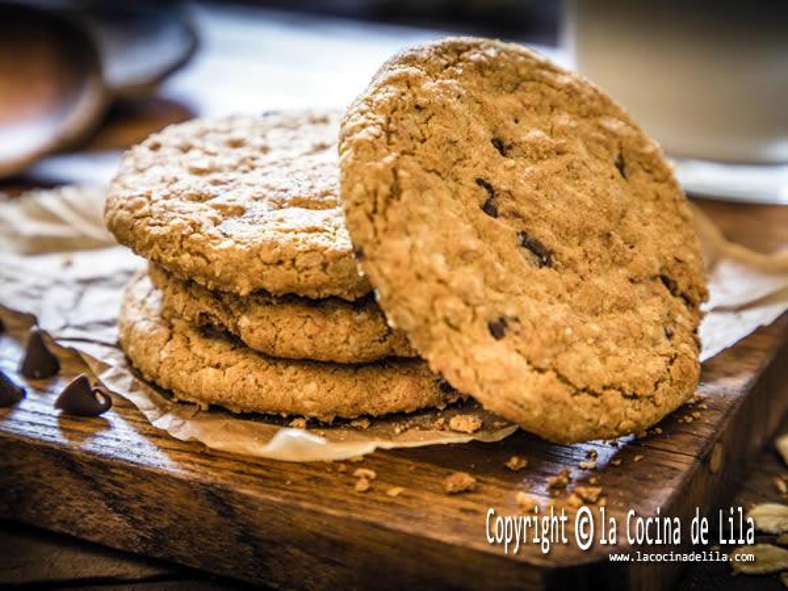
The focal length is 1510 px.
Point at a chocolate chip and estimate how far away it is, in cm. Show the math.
Position in the image: (83, 398)
Opposite edges: (59, 395), (110, 402)
Span in pixels = √((110 − 59)² + (402 − 395)²) = 51 px
Real span ≈ 1.0 cm
Distance from the camera = focal length × real span / span in pixels = 1510 × 1.0 / 51 = 29.6 cm
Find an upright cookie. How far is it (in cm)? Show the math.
Position in the image: (525, 239)
Opposite edges: (392, 62), (659, 416)
Span in pixels = √((659 − 392)² + (416 − 62)²) = 443 px
Real span ≈ 8.4 cm
Distance from the camera = focal length × real span / span in pixels = 1510 × 8.4 / 443 = 28.6 cm
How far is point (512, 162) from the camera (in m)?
0.293
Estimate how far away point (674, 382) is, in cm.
28.9
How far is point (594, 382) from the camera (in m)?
0.276
